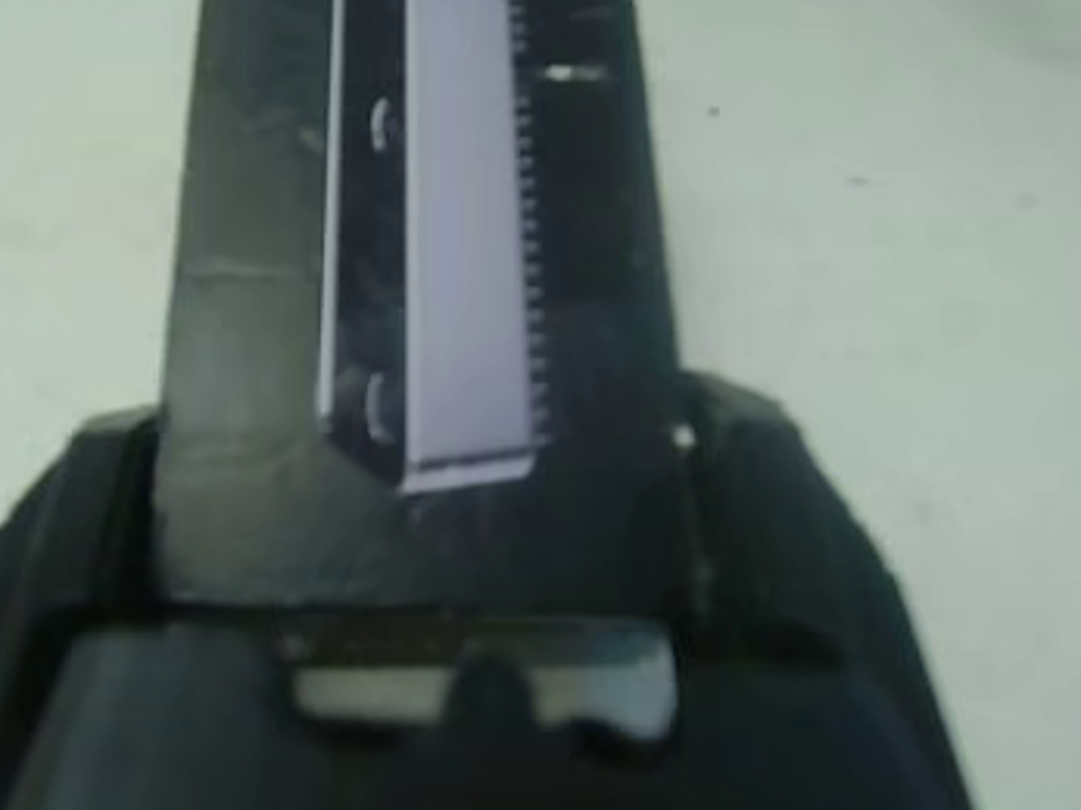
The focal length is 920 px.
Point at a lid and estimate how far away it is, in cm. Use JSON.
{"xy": [419, 204], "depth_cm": 10.5}
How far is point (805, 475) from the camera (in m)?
0.09
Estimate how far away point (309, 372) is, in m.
0.10
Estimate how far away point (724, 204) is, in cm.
17.3
